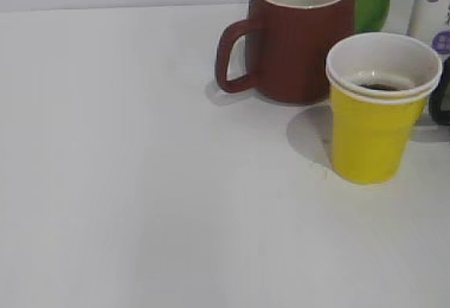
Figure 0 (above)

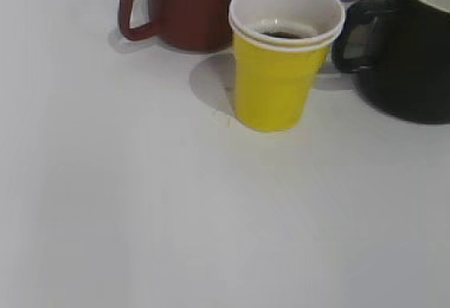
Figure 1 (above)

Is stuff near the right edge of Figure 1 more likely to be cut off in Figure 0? yes
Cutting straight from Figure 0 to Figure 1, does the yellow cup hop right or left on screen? left
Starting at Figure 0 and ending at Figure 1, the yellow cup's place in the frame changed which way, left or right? left
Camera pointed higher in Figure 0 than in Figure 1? yes
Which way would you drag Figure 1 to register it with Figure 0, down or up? down
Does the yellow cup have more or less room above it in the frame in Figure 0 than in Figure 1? more
